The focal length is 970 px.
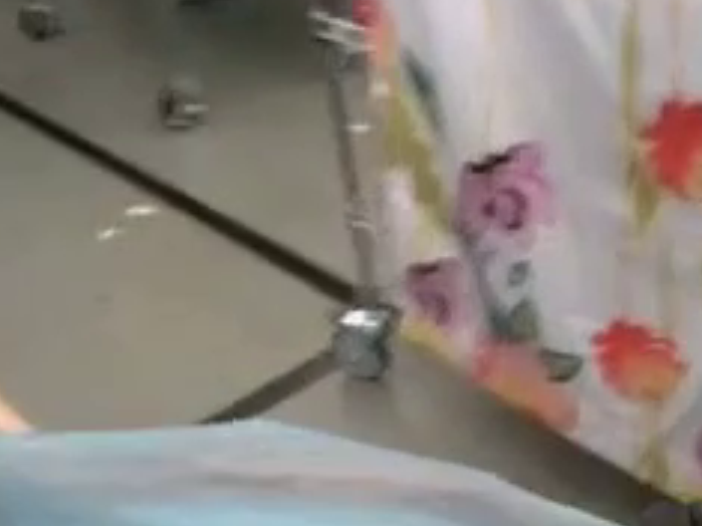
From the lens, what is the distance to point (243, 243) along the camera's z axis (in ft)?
8.459

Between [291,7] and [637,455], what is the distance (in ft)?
9.933

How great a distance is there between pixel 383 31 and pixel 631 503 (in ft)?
2.825

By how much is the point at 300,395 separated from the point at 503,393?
527 millimetres

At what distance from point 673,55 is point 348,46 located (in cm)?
65.8

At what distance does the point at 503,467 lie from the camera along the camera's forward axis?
5.656 ft

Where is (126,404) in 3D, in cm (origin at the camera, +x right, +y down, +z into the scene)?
(-43.5, 29.3, 209.5)

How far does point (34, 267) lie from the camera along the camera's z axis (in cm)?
262.6

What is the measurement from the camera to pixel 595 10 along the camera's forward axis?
3.671 ft

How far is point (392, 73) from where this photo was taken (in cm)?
149.3

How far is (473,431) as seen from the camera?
181.9 cm

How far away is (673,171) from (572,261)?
0.257m

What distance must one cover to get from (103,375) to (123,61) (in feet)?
6.003

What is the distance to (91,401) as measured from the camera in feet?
6.974

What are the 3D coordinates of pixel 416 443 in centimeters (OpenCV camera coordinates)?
(12.5, 33.9, 182.0)

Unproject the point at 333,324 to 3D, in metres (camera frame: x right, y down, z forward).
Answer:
(-0.030, 0.138, 2.207)

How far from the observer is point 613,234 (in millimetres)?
1252

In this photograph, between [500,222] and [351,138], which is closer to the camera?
[500,222]

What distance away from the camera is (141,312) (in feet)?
7.812
